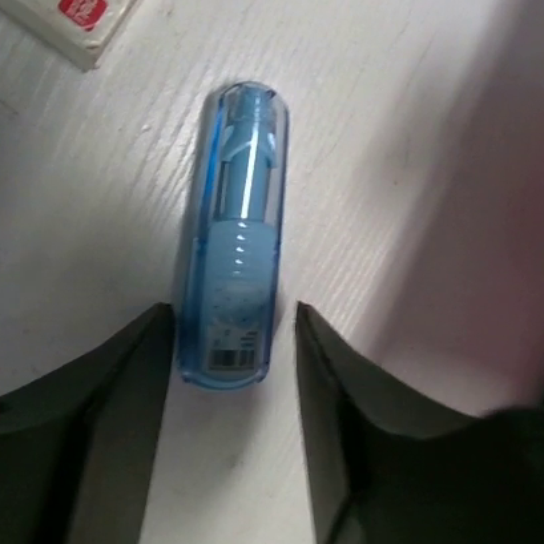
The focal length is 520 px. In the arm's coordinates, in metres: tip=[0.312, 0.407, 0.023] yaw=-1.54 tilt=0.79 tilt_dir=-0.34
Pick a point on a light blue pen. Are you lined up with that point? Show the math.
Light blue pen: at (232, 282)
Where the gripper would land if lowered vertically: (232, 315)
Gap right in the image ≈ -0.003 m
Gap up in the image ≈ 0.011 m
Image right, in the arm's axes = (cos(yaw), sin(yaw)) = (cos(-1.54), sin(-1.54)) = (0.031, -1.000)
Image up, in the arm's axes = (-sin(yaw), cos(yaw)) = (1.000, 0.031)
Move = gap right × image right + gap up × image up = -0.003 × (0.031, -1.000) + 0.011 × (1.000, 0.031) = (0.011, 0.003) m
Goal = tip + move = (0.312, 0.407) + (0.011, 0.003) = (0.323, 0.410) m
Distance to move = √(0.011² + 0.003²) = 0.011 m
Lined up (within 0.02 m)? 0.011 < 0.02, so yes
